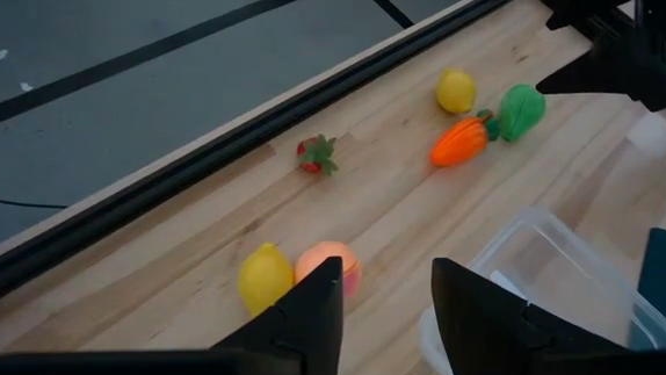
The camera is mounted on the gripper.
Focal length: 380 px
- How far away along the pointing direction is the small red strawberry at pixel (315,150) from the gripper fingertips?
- Approx. 25.4 cm
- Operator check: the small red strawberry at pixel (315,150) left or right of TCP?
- Left
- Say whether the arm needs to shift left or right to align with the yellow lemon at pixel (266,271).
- Left
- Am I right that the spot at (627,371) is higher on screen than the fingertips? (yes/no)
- No
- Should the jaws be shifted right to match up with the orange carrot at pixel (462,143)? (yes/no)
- Yes
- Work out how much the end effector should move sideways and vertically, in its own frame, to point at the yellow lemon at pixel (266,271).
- Left 7.8 cm, then down 8.4 cm
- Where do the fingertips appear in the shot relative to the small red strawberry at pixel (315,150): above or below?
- Below
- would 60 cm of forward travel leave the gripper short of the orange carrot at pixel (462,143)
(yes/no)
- No
